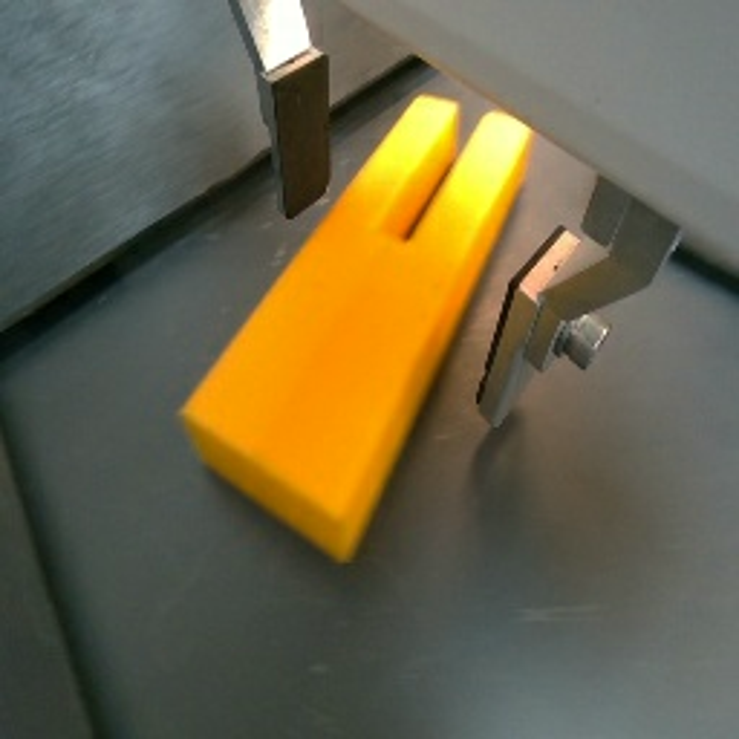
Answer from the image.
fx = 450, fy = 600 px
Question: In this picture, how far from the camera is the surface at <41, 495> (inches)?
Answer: 5.3

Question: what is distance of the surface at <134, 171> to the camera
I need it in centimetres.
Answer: 18.3

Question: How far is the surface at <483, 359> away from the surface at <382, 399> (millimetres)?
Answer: 47

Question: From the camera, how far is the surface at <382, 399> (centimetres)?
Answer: 11.9

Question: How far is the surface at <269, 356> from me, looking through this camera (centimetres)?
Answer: 12.9

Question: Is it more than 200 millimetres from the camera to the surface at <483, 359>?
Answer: No

